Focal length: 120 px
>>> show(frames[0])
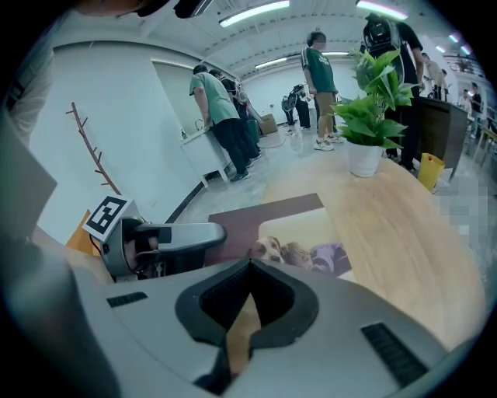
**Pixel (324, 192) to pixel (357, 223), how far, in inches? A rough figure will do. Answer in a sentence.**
I get 5 inches.

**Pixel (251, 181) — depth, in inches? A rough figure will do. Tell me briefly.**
Close to 57 inches.

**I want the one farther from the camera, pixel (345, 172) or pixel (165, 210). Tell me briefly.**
Pixel (165, 210), I'd say.

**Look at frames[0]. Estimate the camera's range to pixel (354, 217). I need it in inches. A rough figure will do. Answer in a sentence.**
Its depth is about 8 inches.

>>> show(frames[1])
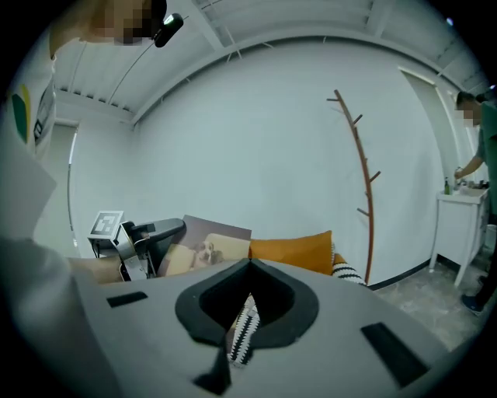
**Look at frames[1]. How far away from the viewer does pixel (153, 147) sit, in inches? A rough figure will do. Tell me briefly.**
About 53 inches from the camera.

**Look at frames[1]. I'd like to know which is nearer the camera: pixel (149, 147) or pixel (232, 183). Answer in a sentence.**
It's pixel (232, 183).

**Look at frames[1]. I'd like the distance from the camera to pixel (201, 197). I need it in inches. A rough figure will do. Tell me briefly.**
About 44 inches from the camera.

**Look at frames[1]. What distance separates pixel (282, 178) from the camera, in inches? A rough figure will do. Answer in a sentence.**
I'd estimate 34 inches.

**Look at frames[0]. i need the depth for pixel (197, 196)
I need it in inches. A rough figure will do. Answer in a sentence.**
It's 66 inches away.

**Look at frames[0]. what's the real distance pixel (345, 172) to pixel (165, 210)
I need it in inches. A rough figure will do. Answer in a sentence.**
It comes to 66 inches.

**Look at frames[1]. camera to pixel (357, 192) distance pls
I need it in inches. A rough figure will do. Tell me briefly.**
Depth: 26 inches.

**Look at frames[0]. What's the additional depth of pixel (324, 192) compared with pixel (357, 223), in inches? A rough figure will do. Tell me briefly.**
Close to 4 inches.

